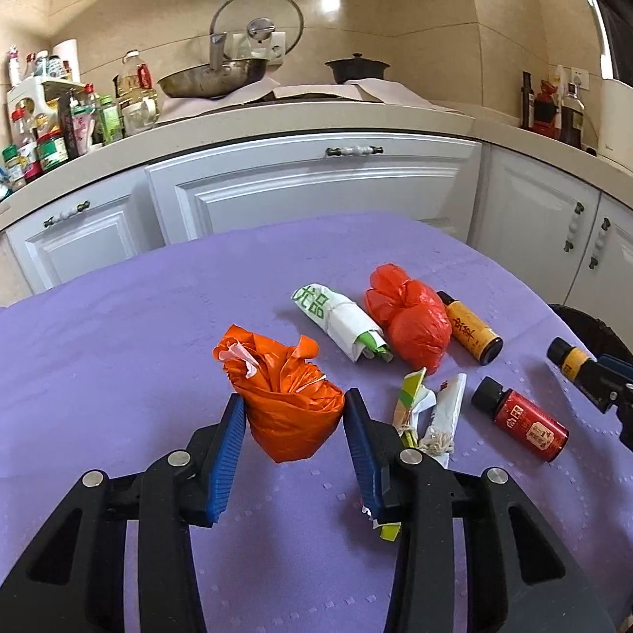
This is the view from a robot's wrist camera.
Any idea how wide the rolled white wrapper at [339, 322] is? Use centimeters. 2.9 centimeters wide.
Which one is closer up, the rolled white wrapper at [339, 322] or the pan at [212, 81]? Pretty sure it's the rolled white wrapper.
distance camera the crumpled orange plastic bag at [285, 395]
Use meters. Approximately 0.108 meters.
